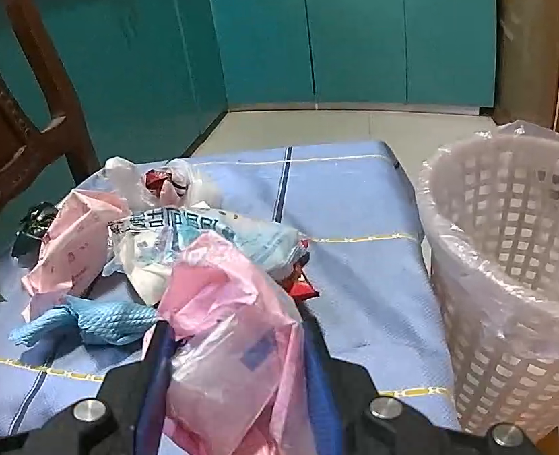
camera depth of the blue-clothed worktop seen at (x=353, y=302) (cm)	30
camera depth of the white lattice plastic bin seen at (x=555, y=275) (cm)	42
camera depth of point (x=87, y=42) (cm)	90
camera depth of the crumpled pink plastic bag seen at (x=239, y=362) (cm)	10
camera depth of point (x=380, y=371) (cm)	24
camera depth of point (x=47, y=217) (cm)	37
